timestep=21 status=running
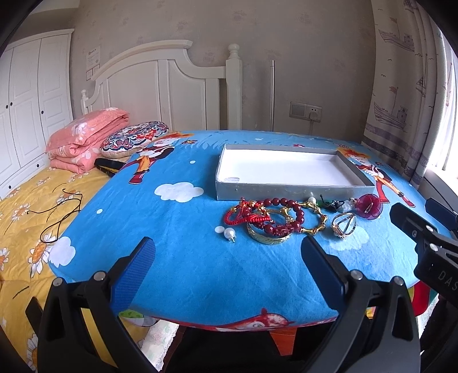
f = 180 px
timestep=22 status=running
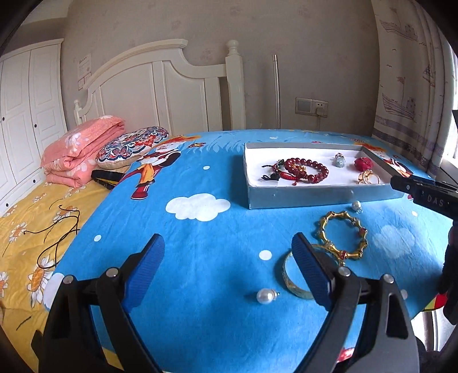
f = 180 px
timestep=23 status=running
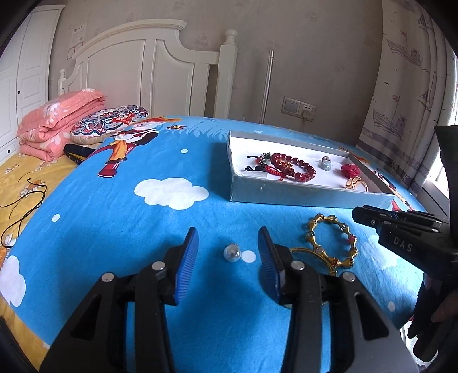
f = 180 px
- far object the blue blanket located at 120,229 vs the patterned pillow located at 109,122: patterned pillow
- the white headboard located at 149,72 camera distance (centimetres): 74.4
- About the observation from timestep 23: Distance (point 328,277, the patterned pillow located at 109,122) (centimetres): 72.0
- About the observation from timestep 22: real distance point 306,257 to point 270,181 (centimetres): 19.2
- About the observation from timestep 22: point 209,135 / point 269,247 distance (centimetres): 40.4
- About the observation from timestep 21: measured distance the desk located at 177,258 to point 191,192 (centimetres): 13.3
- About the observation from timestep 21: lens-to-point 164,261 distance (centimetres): 17.9
